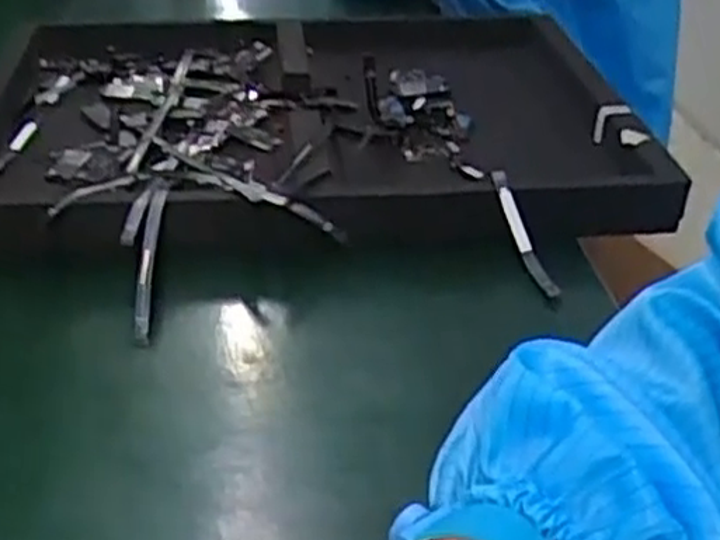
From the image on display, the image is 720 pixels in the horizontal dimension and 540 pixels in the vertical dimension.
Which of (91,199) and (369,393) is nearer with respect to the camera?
(369,393)

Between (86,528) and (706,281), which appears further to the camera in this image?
(706,281)

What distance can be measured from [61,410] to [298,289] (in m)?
0.141

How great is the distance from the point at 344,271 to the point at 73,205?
15.0 centimetres

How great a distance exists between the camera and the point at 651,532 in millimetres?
270

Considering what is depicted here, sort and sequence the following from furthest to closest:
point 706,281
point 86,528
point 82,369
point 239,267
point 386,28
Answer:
point 386,28 → point 239,267 → point 82,369 → point 706,281 → point 86,528

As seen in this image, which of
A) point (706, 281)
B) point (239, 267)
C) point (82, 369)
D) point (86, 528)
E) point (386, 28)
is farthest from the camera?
point (386, 28)

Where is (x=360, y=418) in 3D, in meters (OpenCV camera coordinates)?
(0.000, 0.067, 0.416)

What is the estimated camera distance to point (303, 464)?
39.1cm

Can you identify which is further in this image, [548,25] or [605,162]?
[548,25]

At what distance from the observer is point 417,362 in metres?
0.461

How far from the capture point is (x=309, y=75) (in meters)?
0.689

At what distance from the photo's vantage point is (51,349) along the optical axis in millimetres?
448

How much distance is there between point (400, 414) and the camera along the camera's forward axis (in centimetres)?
41.8

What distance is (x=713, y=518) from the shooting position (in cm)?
27.3

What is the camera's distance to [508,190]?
0.519 m

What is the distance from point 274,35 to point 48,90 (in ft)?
0.620

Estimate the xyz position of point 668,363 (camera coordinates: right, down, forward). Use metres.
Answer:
(0.107, 0.033, 0.324)

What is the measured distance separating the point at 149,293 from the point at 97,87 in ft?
0.955

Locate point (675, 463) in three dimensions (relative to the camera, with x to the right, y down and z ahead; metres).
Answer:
(0.094, 0.058, 0.279)

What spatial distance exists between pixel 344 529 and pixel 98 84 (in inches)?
18.11

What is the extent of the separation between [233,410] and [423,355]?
0.341 ft

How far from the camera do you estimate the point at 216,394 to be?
1.408 feet
